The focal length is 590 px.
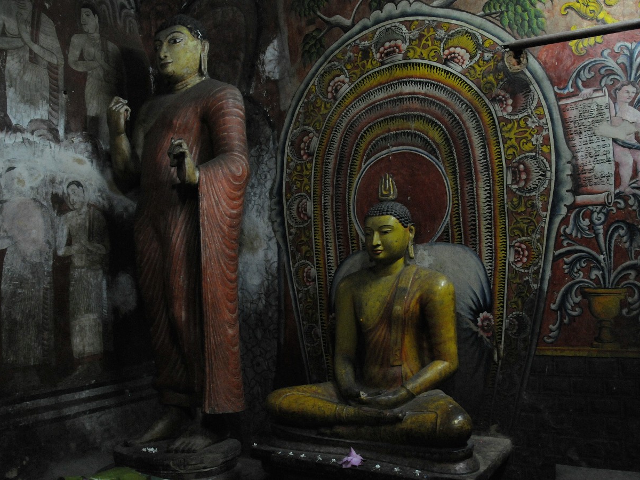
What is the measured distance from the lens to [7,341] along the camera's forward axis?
10.9 feet

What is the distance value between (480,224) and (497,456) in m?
1.27

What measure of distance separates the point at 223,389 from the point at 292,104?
6.51 feet

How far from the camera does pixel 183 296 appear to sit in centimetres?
325

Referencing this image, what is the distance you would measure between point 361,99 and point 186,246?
4.83 ft

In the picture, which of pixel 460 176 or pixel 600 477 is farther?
pixel 460 176

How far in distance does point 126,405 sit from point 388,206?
85.6 inches

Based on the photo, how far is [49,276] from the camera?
3568mm

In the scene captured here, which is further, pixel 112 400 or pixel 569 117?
pixel 112 400

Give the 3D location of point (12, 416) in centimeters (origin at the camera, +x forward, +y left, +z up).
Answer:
(326, 169, -97)

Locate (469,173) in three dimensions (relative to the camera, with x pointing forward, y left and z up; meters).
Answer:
(3.48, -0.88, 0.39)

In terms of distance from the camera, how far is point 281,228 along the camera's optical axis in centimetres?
406

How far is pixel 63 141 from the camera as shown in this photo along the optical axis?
12.2ft

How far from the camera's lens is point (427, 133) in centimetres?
360

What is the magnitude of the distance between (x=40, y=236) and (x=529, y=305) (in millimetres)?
2867

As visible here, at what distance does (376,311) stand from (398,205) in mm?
610

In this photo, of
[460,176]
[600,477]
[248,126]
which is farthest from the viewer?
[248,126]

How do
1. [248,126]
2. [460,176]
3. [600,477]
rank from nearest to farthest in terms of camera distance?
[600,477], [460,176], [248,126]

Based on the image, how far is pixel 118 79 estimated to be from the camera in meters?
4.16

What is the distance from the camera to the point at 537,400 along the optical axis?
3197 millimetres

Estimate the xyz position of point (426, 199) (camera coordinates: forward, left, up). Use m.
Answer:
(3.59, -0.65, 0.25)

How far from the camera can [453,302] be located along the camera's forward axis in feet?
10.5

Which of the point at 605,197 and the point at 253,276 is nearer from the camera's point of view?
the point at 605,197
